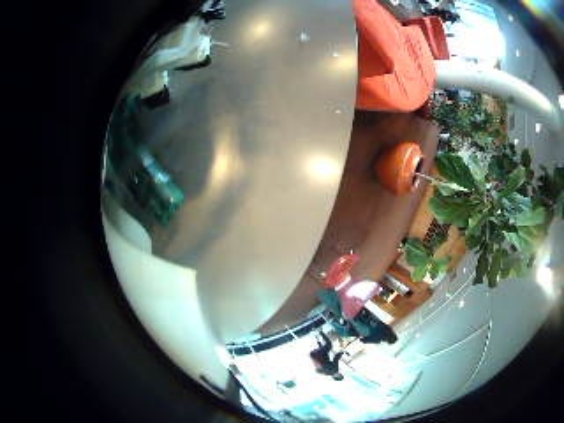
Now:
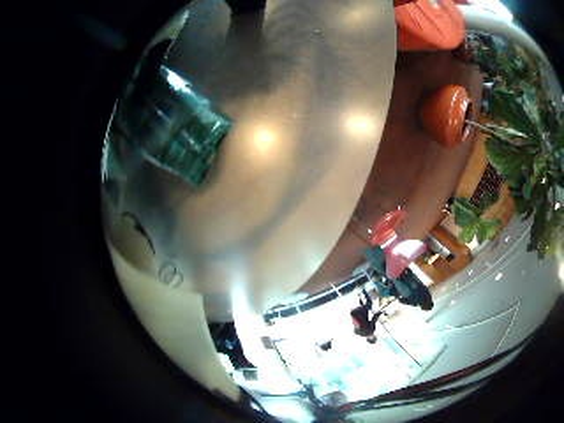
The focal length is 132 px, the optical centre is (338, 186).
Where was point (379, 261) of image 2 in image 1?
[335, 303]
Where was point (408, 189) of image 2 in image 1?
[362, 232]
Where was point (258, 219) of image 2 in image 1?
[246, 278]
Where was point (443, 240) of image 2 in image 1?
[400, 278]
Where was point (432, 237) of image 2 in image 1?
[389, 275]
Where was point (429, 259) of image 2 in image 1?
[387, 297]
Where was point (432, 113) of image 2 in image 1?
[386, 168]
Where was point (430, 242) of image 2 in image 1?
[388, 281]
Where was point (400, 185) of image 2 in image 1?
[355, 229]
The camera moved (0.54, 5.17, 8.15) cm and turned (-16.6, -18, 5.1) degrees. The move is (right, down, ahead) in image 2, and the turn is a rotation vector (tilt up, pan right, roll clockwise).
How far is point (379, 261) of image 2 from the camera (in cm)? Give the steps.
Same point in image 1: (335, 303)
Lens distortion: too large to triangulate
Depth: about 200.4 cm
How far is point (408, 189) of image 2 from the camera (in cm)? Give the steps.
Same point in image 1: (362, 232)
Lens distortion: small
Without the rotation = (362, 232) rotated by (16.6, 18, -5.1) degrees = (409, 190)
Shift in x = 409 - 408 = 1 px, too small to triangulate
Depth: about 190.2 cm
